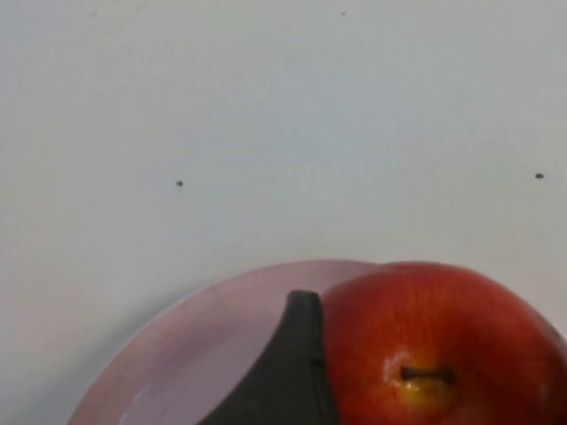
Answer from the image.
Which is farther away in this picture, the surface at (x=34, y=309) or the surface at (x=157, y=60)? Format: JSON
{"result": "surface at (x=157, y=60)"}
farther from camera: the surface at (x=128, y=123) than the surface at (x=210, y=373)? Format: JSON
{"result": true}
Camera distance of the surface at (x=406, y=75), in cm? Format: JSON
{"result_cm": 26.9}
